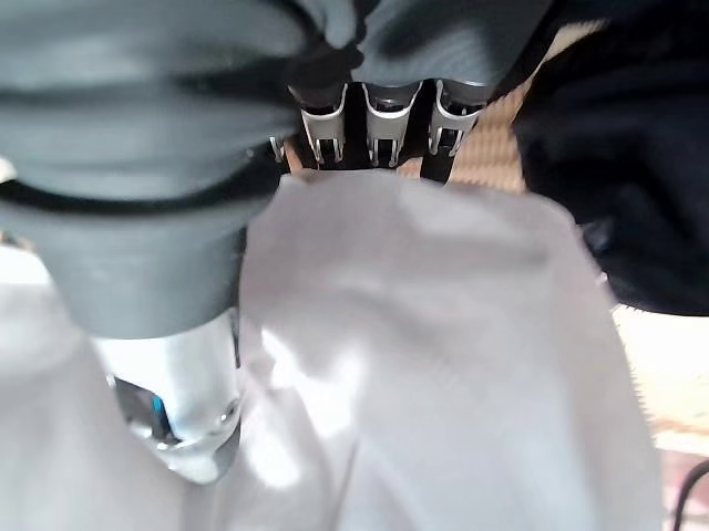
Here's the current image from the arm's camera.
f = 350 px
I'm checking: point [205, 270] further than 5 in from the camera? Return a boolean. false
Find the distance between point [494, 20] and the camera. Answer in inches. 3 in
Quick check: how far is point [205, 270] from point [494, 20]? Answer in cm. 8 cm
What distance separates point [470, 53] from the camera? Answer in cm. 8 cm
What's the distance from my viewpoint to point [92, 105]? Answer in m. 0.04 m
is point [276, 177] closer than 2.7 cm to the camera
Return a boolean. false
